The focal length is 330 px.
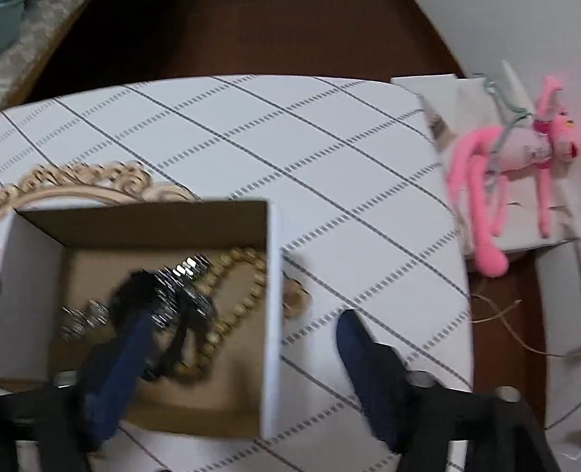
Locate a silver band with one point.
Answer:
(160, 293)

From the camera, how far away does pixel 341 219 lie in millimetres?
244

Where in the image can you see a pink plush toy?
[508, 156]

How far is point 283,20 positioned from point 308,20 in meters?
0.097

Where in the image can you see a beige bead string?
[239,298]

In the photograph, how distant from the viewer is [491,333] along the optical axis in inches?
25.30

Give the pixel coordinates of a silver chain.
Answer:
[82, 317]

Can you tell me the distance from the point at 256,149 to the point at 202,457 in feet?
0.788

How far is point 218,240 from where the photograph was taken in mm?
212

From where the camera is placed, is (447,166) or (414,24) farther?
(414,24)

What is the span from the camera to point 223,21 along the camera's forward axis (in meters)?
1.014

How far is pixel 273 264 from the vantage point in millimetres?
156

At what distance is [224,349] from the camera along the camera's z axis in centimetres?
20.3

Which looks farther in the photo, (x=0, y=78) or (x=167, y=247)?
(x=0, y=78)

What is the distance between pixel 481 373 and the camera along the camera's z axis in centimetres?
61.2

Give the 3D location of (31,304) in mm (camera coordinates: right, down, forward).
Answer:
(-181, 51, 174)

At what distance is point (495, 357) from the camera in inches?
24.57

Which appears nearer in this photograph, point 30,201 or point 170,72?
point 30,201

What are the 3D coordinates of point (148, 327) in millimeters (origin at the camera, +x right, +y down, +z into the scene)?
(-48, 32, 102)

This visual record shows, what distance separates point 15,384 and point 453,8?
4.299 ft

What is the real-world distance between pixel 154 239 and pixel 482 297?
0.734m
